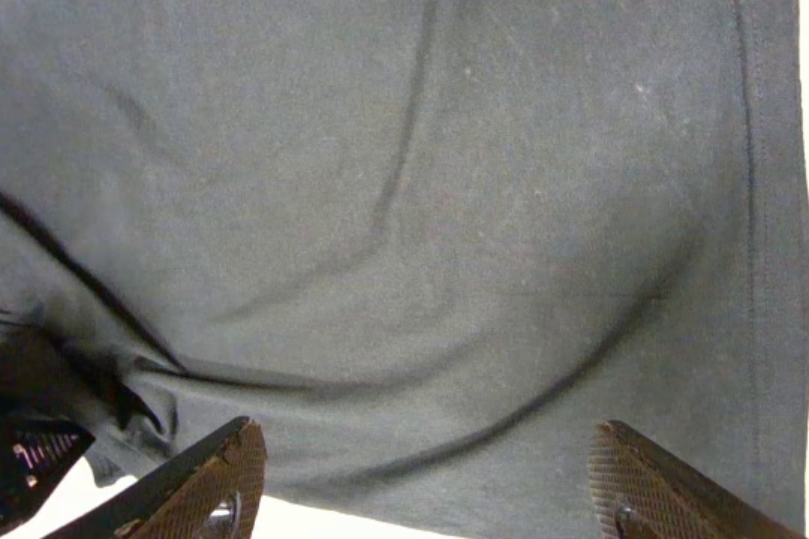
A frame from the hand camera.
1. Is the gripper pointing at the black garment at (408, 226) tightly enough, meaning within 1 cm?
no
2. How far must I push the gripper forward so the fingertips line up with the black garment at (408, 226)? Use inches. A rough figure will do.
7 in
